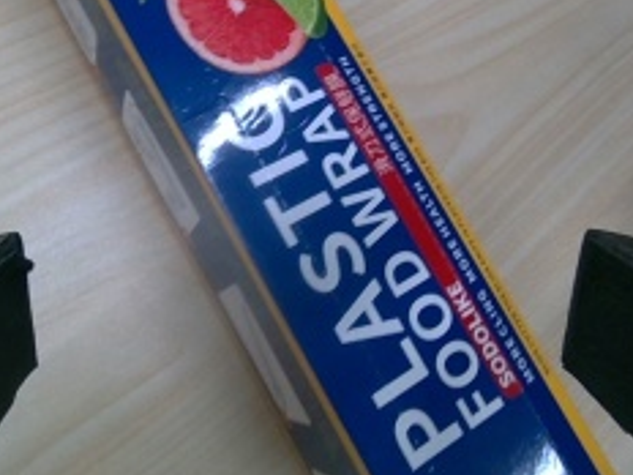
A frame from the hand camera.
1. What depth does the camera see the box @ 315,219 at?
I'd say 12.9 centimeters.
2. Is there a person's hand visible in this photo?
No, there is no person's hand visible in this photo.
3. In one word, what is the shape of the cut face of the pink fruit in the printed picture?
Round
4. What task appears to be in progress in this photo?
The gripper appears to be positioned to pick up a box of plastic food wrap.
5. Which is further off, pixel 244,241 or pixel 31,211?
Pixel 31,211 lies farther out.
6. How far away does pixel 165,328 sit from the point where this was shot?
16.2 centimeters, roughly.
